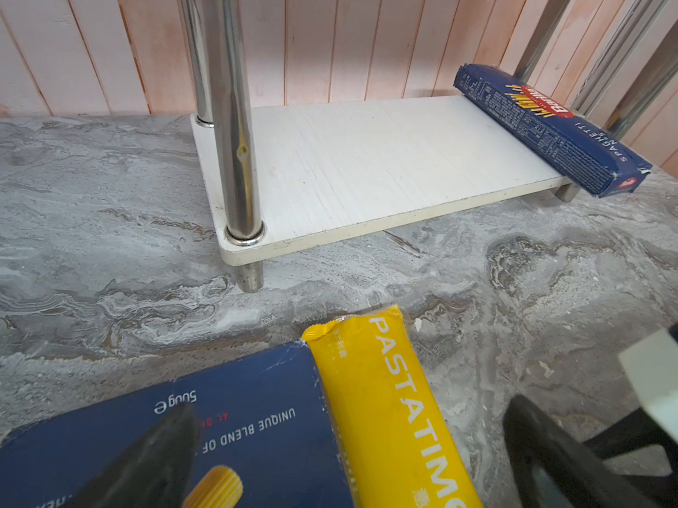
By how much should the gripper move forward to bring its tips level with the narrow spaghetti box at (552, 130), in mm?
Answer: 329 millimeters.
Gripper needs to face the narrow spaghetti box at (552, 130). What's the shift across and up/down, in mm?
Answer: 249 millimeters to the right; 23 millimeters up.
